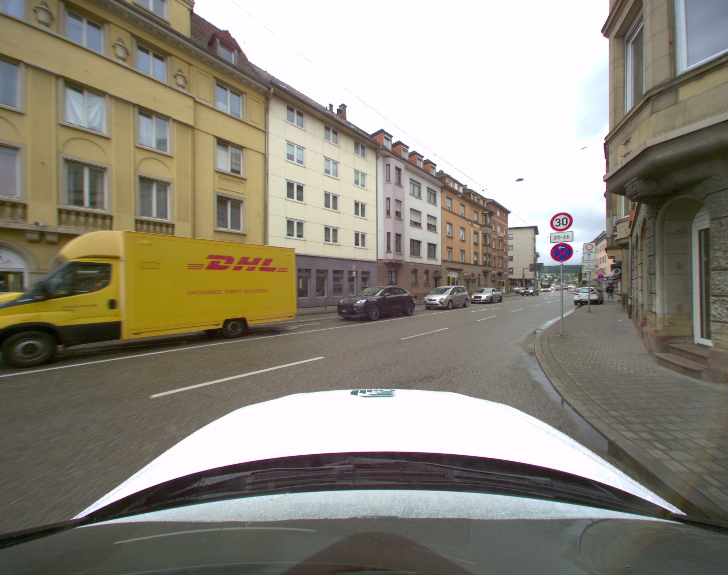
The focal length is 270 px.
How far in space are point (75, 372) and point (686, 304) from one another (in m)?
11.7

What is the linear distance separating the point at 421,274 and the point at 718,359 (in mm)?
26856

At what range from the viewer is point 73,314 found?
5.64 metres

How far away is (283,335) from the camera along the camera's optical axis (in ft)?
28.5

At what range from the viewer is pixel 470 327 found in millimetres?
10580

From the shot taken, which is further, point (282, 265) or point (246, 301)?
point (282, 265)

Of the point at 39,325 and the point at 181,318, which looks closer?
the point at 39,325

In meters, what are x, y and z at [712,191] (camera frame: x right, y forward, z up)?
(5.20, 4.13, 1.41)

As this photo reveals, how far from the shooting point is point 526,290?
45.7 meters

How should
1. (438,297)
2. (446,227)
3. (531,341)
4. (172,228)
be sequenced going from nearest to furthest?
(531,341), (172,228), (438,297), (446,227)

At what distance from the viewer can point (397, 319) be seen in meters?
13.0

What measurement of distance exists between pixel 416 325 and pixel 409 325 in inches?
12.2

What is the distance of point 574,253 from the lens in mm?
8156

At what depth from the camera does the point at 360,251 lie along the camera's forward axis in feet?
76.9

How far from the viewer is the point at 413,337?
8.44 metres

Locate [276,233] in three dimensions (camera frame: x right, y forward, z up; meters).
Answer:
(-6.05, 17.84, 3.40)

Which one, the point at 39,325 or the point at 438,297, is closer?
the point at 39,325

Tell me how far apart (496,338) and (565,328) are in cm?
325

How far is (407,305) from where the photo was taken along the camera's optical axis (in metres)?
14.5

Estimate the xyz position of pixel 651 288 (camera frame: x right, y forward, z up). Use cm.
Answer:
(575, 555, -6)

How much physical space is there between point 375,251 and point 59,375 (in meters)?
21.4

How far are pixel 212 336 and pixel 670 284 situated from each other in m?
10.6

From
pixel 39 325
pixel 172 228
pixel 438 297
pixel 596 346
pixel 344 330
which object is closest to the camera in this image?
pixel 39 325
